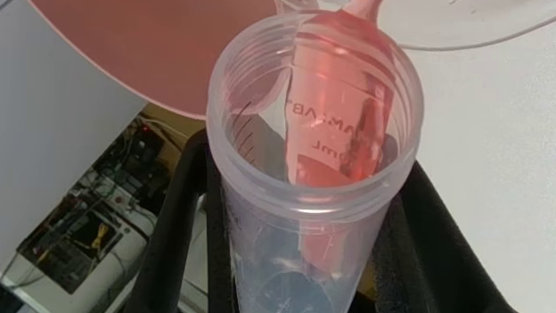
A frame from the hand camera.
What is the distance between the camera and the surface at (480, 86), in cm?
24.7
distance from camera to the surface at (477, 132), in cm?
27.0
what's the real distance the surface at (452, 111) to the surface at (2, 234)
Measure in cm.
52.1
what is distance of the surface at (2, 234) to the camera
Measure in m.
0.609
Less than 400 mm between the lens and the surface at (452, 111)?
Yep
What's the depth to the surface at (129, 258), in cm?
250.4
